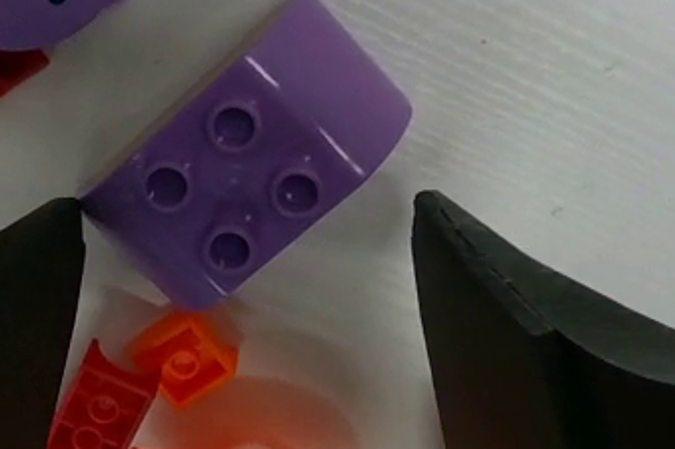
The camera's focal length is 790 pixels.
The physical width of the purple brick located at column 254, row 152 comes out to 3.2 cm.
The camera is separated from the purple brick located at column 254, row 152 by 13.7 cm.
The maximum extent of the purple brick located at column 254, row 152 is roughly 5.7 cm.
